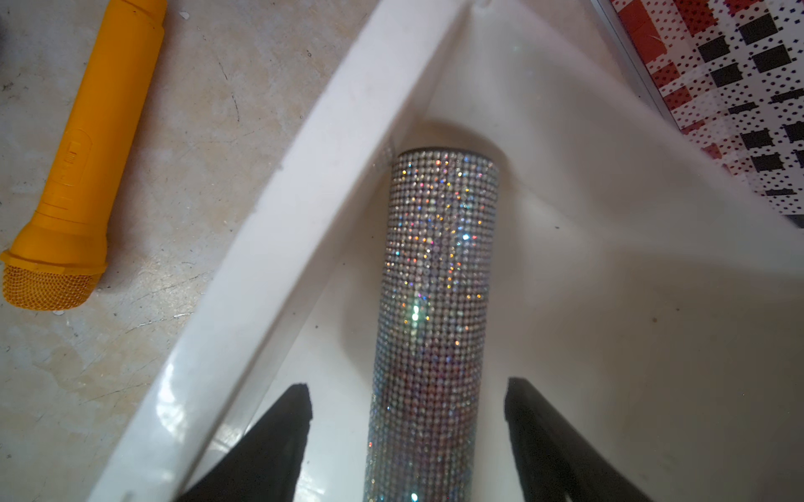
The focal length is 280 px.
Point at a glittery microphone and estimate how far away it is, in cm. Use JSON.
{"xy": [436, 270], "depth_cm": 9.5}
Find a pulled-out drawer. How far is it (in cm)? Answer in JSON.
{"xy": [270, 260], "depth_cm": 6.1}
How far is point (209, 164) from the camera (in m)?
0.251
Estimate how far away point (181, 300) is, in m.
0.253
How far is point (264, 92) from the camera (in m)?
0.257
